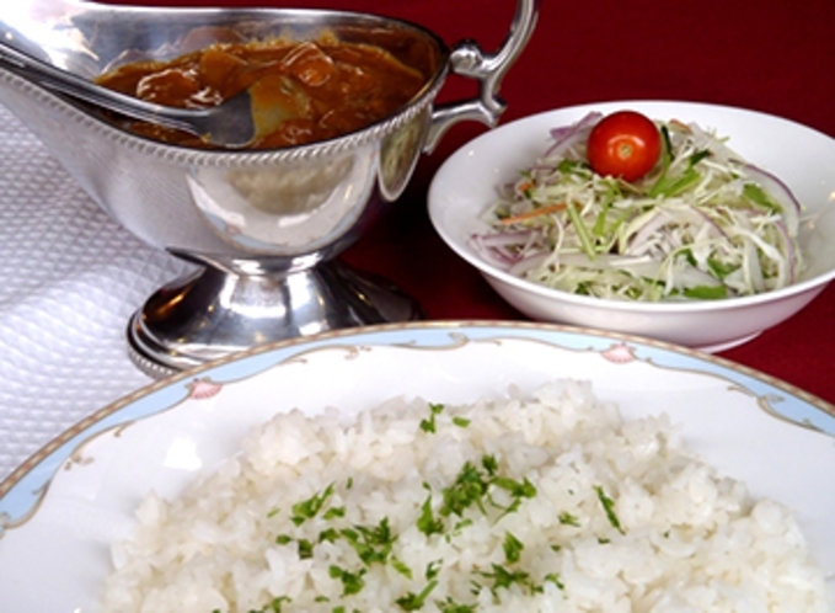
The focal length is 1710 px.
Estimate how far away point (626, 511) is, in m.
0.474
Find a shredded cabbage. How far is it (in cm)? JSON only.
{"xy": [647, 222], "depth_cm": 59.0}
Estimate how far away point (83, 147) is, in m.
0.543
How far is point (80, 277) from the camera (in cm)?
60.2
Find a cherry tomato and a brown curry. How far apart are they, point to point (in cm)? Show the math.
Cherry tomato: at (624, 145), depth ≈ 59.5 cm
Brown curry: at (276, 86), depth ≈ 55.9 cm
Offset in the image plane ≈ 11.9 cm
Depth offset = 59.5 - 55.9 = 3.6 cm
Straight-line distance = √(offset in the image plane² + depth offset²) = √(11.9² + 3.6²) = 12.4 cm
